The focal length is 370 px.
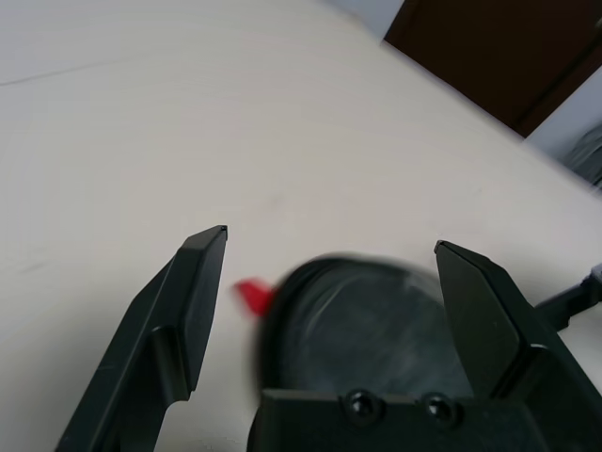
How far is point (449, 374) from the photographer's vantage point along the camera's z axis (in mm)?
256

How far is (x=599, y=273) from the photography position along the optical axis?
0.823 ft
